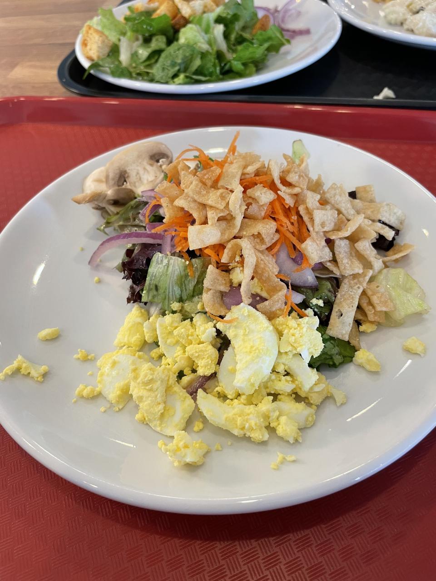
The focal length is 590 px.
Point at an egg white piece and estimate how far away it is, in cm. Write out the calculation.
Pixel: (251, 346)
Edge pixels: (245, 305), (253, 391)
Span in pixels = √((253 - 245)² + (391 - 305)²) = 86 px
Real span ≈ 4.3 cm
Depth = focal length · real span / span in pixels = 590 · 4.3 / 86 = 29.5 cm
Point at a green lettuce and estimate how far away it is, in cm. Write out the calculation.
Pixel: (173, 280)
Edge pixels: (142, 291), (207, 269)
Span in pixels = √((207 - 142)² + (291 - 269)²) = 69 px
Real span ≈ 3.8 cm
Depth = focal length · real span / span in pixels = 590 · 3.8 / 69 = 32.5 cm
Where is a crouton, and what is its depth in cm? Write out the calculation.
Pixel: (95, 43)
Edge pixels: (85, 24), (101, 58)
Span in pixels = √((101 - 85)² + (58 - 24)²) = 38 px
Real span ≈ 3.4 cm
Depth = focal length · real span / span in pixels = 590 · 3.4 / 38 = 52.8 cm
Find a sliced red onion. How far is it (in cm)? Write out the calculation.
Pixel: (124, 240)
Edge pixels: (89, 258), (160, 232)
Span in pixels = √((160 - 89)² + (258 - 232)²) = 76 px
Real span ≈ 4.5 cm
Depth = focal length · real span / span in pixels = 590 · 4.5 / 76 = 34.9 cm
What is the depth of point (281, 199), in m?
0.321
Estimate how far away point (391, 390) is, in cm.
28.9
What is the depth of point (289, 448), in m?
0.277
